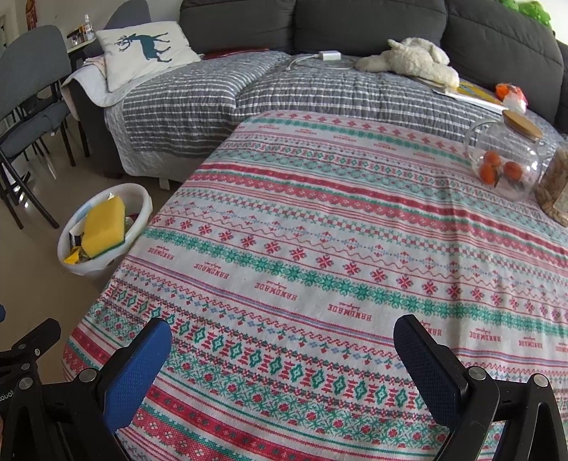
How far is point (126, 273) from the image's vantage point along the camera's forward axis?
9.91 inches

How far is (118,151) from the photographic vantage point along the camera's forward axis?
2.587 feet

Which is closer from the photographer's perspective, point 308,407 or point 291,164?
point 308,407

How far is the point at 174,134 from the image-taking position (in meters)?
0.644

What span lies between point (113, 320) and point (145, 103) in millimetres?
674

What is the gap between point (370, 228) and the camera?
28.0cm

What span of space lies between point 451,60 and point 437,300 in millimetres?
982

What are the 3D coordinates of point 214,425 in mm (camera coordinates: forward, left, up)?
(150, 54, -145)

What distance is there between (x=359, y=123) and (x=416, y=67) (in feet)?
1.100

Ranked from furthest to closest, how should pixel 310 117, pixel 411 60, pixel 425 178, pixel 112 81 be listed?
pixel 112 81 > pixel 411 60 > pixel 310 117 > pixel 425 178

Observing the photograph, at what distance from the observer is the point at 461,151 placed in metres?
0.391

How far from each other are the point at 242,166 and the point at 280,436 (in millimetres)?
345

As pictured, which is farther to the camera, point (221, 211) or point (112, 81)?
point (112, 81)

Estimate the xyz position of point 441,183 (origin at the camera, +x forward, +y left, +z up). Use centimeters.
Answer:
(33.2, -24.3, 8.3)

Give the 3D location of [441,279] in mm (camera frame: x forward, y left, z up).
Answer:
(227, -166, -45)

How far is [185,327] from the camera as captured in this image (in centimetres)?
20.9

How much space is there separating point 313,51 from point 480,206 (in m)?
0.850

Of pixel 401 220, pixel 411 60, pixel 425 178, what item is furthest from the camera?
pixel 411 60

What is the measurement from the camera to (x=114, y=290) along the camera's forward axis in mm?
235

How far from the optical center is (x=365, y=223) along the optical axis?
0.287 metres

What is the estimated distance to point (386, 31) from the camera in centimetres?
63.6

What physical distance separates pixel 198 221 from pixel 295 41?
0.926 m
